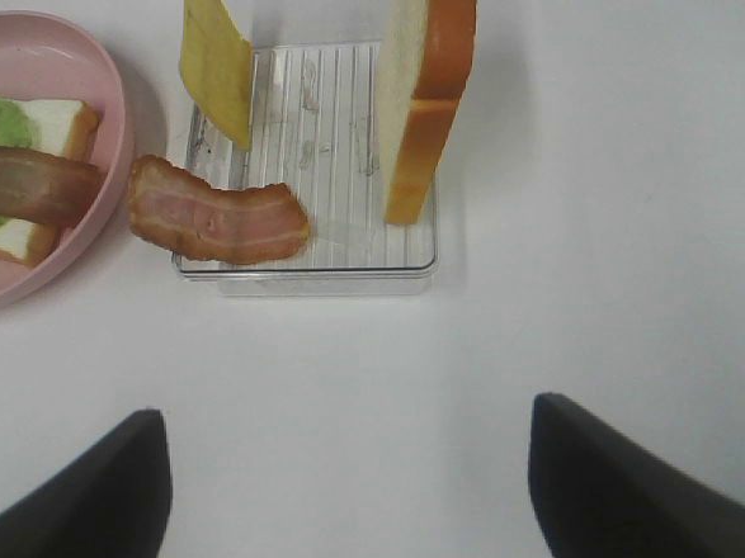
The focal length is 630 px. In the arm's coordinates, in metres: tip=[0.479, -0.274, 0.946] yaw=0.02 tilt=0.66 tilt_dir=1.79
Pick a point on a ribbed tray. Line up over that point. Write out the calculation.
Ribbed tray: at (315, 142)
Going straight down, the gripper lands at: (390, 459)
Error right in the picture ≈ -0.043 m
Error up in the picture ≈ 0.191 m
Picture right, in the arm's axes = (cos(yaw), sin(yaw)) = (cos(0.02), sin(0.02)) = (1.000, 0.020)
Picture up, in the arm's axes = (-sin(yaw), cos(yaw)) = (-0.020, 1.000)
Move = error right × picture right + error up × picture up = -0.043 × (1.000, 0.020) + 0.191 × (-0.020, 1.000) = (-0.047, 0.190) m
New position = tip + move = (0.479, -0.274) + (-0.047, 0.190) = (0.432, -0.084) m
Length of the move = √((-0.047)² + 0.190²) = 0.196 m
Lined up already (within 0.02 m)? 0.196 ≥ 0.02, so no
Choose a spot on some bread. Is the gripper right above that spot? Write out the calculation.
Bread: at (428, 50)
Going straight down, the gripper lands at: (390, 459)
Error right in the picture ≈ 0.024 m
Error up in the picture ≈ 0.157 m
Picture right, in the arm's axes = (cos(yaw), sin(yaw)) = (cos(0.02), sin(0.02)) = (1.000, 0.020)
Picture up, in the arm's axes = (-sin(yaw), cos(yaw)) = (-0.020, 1.000)
Move = error right × picture right + error up × picture up = 0.024 × (1.000, 0.020) + 0.157 × (-0.020, 1.000) = (0.021, 0.157) m
New position = tip + move = (0.479, -0.274) + (0.021, 0.157) = (0.500, -0.117) m
Length of the move = √(0.021² + 0.157²) = 0.158 m
Lined up (within 0.02 m)? 0.158 ≥ 0.02, so no
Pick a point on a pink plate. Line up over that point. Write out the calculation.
Pink plate: at (22, 53)
Going straight down, the gripper lands at: (390, 459)
Error right in the picture ≈ -0.247 m
Error up in the picture ≈ 0.269 m
Picture right, in the arm's axes = (cos(yaw), sin(yaw)) = (cos(0.02), sin(0.02)) = (1.000, 0.020)
Picture up, in the arm's axes = (-sin(yaw), cos(yaw)) = (-0.020, 1.000)
Move = error right × picture right + error up × picture up = -0.247 × (1.000, 0.020) + 0.269 × (-0.020, 1.000) = (-0.252, 0.264) m
New position = tip + move = (0.479, -0.274) + (-0.252, 0.264) = (0.227, -0.010) m
Length of the move = √((-0.252)² + 0.264²) = 0.365 m
Lined up already (within 0.02 m)? 0.365 ≥ 0.02, so no
